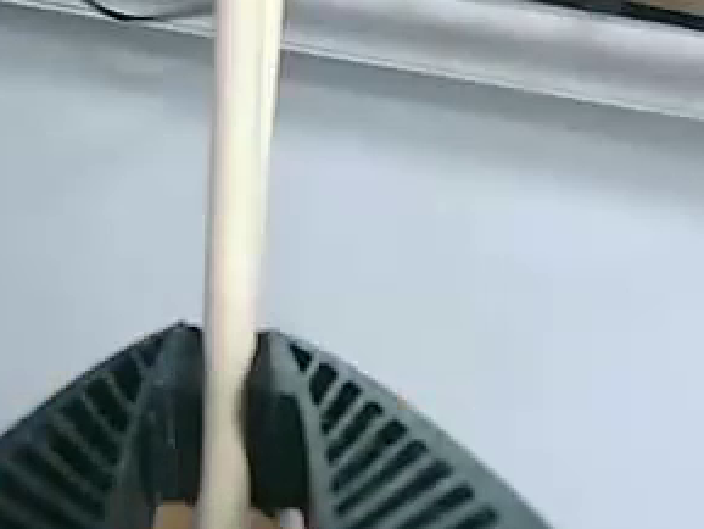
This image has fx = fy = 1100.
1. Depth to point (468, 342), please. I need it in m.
0.442
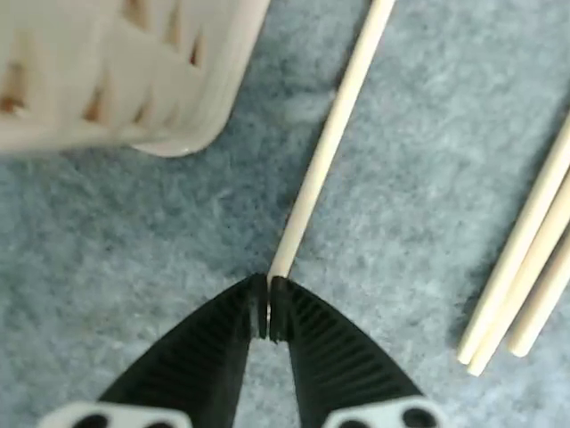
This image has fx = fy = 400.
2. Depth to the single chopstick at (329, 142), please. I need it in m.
0.120
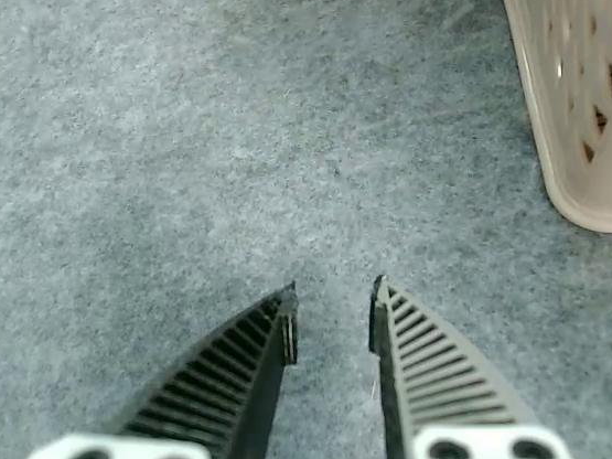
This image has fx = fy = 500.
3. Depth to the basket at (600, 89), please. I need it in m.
0.117
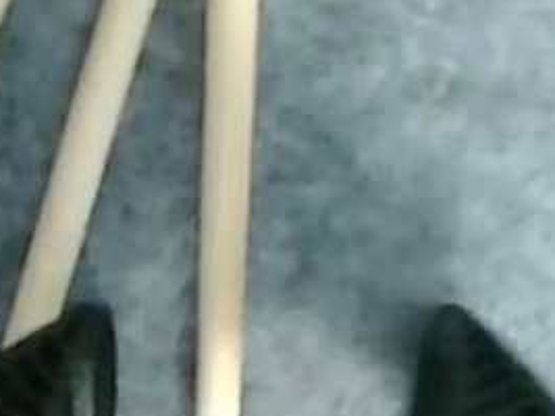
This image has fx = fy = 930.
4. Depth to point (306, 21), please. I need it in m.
0.120
